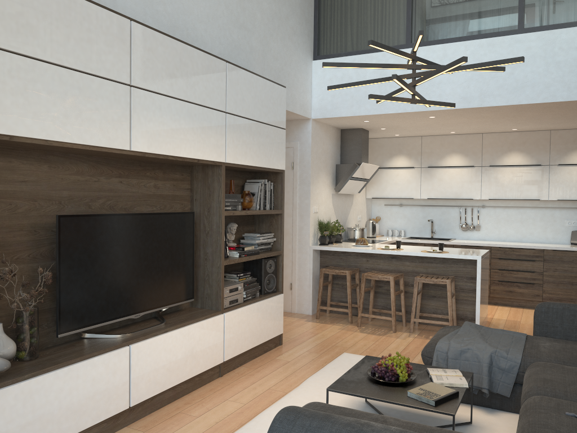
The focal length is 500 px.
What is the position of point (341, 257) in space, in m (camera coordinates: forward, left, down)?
(6.18, -0.66, 0.51)

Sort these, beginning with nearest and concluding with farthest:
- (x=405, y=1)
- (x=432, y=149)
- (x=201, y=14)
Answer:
(x=201, y=14) < (x=405, y=1) < (x=432, y=149)

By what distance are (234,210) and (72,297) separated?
5.17ft

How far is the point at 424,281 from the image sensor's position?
5.31 meters

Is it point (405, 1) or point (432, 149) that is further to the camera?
point (432, 149)

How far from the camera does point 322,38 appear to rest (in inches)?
238

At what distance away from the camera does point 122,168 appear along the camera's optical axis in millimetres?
3399

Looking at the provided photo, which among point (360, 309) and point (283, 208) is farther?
point (360, 309)

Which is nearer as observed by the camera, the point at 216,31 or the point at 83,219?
the point at 83,219

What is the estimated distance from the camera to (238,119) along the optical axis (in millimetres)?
4038

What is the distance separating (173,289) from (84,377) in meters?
1.04

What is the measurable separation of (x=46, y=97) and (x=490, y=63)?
2307 millimetres

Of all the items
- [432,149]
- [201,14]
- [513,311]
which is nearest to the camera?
[201,14]

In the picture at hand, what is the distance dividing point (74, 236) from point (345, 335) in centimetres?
317

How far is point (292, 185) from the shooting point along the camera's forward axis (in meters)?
6.23

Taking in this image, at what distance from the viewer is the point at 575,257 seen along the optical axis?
21.0 ft

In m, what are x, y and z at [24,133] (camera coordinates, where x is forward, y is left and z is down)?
(2.40, 1.27, -0.40)

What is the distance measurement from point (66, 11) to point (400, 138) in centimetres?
584

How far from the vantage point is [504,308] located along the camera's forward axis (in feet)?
22.0

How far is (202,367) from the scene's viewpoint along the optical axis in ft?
12.2

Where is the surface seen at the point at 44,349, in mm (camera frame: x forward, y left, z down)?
(2877, 1406, 767)

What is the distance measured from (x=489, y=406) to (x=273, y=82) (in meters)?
3.15

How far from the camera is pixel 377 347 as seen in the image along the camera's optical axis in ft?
15.8
